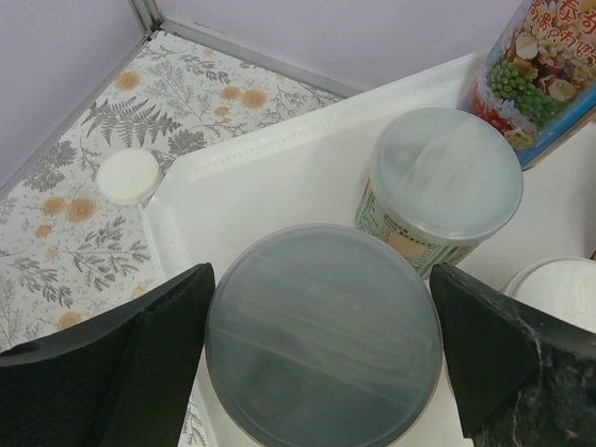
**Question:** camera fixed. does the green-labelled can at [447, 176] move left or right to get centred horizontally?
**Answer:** left

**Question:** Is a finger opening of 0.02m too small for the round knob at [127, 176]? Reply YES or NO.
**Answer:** YES

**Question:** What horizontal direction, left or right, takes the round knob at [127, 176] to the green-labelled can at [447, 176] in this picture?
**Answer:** right

